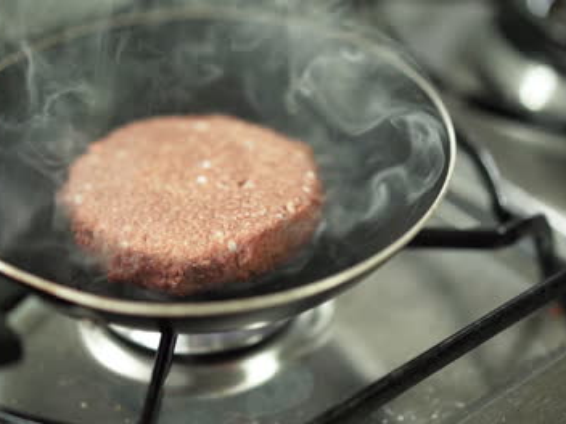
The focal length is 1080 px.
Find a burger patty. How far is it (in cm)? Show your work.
Location: (193, 199)
Endpoints: (65, 206), (319, 196)
Apparent size = √((319 - 65)² + (206 - 196)²) = 254 px
Actual size ≈ 11.3 cm
Depth = focal length × actual size / apparent size = 1080 × 11.3 / 254 = 48.0 cm
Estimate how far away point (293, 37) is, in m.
0.556
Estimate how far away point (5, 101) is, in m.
0.502
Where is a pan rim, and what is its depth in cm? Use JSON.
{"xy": [192, 305], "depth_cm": 38.9}
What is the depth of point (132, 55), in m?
0.552
